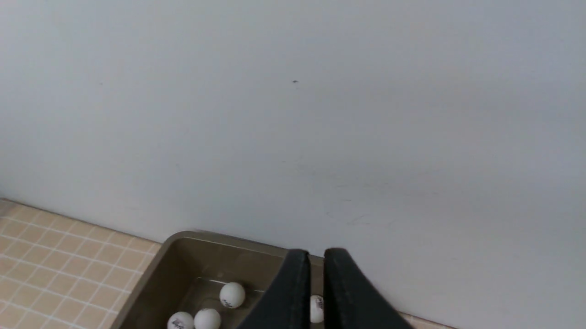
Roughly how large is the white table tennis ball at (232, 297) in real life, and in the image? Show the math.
Physical span ≈ 4.0 cm
Endpoints: (232, 282), (232, 308)
Span in the image = 308 - 282 = 26 px
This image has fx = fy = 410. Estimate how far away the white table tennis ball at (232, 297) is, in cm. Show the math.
Distance = focal length · physical span / span in the image = 410 · 4.0 / 26 = 63.1 cm
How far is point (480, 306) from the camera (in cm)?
54.5
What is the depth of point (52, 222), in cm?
91.5
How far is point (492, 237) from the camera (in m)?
0.44
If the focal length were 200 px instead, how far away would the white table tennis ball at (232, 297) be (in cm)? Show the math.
Distance = focal length · physical span / span in the image = 200 · 4.0 / 26 = 30.8 cm
